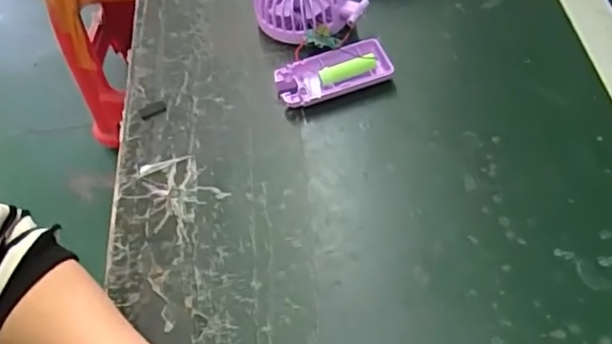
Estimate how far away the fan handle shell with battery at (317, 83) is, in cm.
45.3
